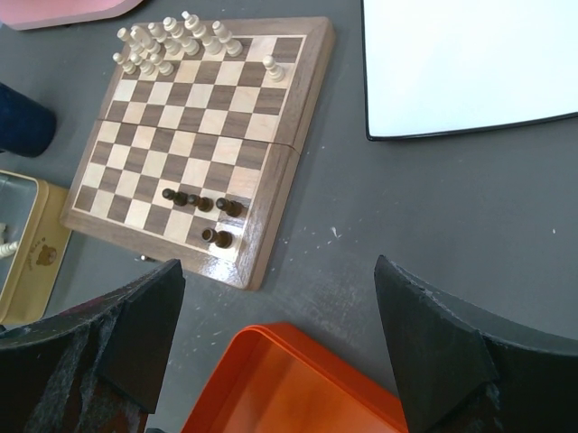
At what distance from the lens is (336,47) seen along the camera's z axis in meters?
0.373

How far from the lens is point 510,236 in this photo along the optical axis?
274 mm

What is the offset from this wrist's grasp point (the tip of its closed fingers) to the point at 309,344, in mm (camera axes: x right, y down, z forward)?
(21, 85, 148)

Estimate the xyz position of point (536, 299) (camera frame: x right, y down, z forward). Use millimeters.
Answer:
(183, 60, 259)

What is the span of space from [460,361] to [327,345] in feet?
0.799

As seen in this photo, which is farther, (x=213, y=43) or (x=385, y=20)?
(x=213, y=43)

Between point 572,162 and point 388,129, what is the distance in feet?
0.463

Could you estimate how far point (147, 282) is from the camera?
11.2 cm

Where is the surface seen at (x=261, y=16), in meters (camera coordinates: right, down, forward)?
(-0.033, -0.245, 0.423)

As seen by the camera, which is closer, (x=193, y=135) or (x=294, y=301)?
(x=294, y=301)

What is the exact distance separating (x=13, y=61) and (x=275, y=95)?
0.563 metres

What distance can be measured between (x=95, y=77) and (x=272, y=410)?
514 millimetres

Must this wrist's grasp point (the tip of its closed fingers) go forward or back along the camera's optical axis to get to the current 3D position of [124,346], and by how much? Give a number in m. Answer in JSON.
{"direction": "back", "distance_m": 0.056}

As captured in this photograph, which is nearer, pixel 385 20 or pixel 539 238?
pixel 539 238

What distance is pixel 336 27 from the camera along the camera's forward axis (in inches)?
14.90

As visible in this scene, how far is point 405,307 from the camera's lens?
0.114 m

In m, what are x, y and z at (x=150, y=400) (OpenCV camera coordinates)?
(-0.044, 0.057, 0.111)

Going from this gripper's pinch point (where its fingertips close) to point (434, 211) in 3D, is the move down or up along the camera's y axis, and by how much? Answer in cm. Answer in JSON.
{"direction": "up", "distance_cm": 2.7}

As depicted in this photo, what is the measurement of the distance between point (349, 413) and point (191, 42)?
1.361 ft

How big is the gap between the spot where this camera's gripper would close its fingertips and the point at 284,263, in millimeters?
194

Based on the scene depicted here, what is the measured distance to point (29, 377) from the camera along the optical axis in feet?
0.192

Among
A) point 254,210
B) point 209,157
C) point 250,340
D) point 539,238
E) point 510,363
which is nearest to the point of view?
point 510,363

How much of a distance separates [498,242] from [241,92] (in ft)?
0.928

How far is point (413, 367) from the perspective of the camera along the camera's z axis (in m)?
0.108

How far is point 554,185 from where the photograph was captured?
27.0 cm

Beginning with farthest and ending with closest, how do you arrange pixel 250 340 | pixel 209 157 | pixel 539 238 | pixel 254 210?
pixel 209 157
pixel 254 210
pixel 250 340
pixel 539 238

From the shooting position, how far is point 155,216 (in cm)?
38.4
